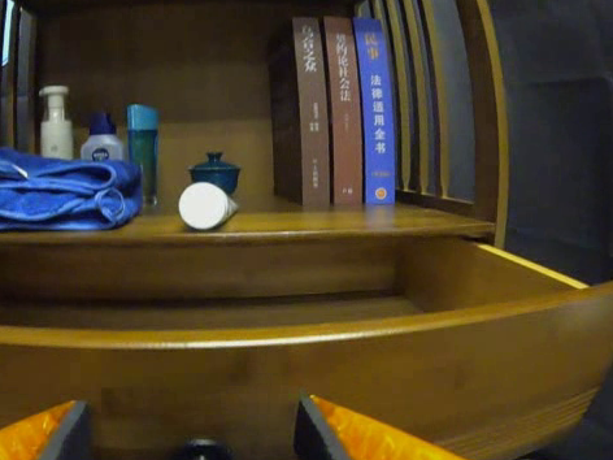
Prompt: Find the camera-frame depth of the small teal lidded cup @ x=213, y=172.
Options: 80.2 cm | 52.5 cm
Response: 52.5 cm

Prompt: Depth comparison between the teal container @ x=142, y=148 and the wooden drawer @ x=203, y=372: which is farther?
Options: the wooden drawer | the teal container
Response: the teal container

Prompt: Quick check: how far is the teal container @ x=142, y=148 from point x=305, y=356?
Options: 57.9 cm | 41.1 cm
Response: 41.1 cm

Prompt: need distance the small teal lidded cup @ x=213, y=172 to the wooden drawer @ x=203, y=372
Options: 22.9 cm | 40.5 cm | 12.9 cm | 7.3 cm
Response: 40.5 cm

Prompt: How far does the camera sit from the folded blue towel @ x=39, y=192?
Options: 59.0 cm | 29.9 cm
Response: 29.9 cm

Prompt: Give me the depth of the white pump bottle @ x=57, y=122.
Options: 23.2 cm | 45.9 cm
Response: 45.9 cm

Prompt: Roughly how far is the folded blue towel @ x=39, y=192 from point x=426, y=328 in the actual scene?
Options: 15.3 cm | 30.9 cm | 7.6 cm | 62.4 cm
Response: 30.9 cm

